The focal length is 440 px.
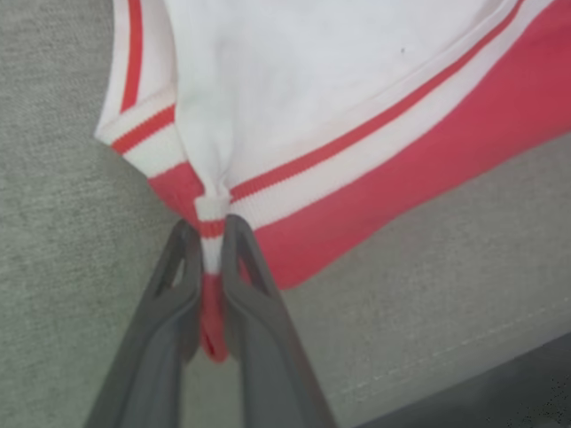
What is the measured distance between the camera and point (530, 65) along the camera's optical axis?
16.9 centimetres

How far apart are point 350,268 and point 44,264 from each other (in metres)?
0.092

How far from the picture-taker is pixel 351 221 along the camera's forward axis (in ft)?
0.465

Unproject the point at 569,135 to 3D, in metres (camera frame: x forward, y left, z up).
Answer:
(0.178, -0.108, 0.030)

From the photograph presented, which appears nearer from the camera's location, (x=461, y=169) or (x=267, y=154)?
(x=267, y=154)

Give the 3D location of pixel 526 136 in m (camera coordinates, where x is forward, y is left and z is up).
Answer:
(0.167, -0.087, 0.028)

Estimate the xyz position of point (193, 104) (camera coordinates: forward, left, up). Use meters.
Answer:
(0.113, 0.024, 0.029)

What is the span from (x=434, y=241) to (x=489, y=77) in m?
0.063

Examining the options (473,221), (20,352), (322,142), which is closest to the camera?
(20,352)

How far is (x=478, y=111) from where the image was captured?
16.0 cm

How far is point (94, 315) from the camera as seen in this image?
11.8 cm

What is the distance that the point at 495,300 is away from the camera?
0.157 meters

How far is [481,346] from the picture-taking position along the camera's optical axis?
0.154 metres

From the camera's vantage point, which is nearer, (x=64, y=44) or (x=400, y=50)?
(x=64, y=44)

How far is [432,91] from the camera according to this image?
15.2 cm

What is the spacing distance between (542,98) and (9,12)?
0.185m

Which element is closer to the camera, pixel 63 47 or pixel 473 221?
pixel 63 47

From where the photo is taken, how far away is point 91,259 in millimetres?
119

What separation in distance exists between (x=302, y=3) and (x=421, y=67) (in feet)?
0.151

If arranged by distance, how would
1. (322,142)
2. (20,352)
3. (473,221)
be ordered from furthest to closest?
(473,221) → (322,142) → (20,352)

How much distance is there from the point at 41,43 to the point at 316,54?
84mm

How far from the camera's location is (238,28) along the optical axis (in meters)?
0.125

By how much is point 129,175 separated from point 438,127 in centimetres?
10.3
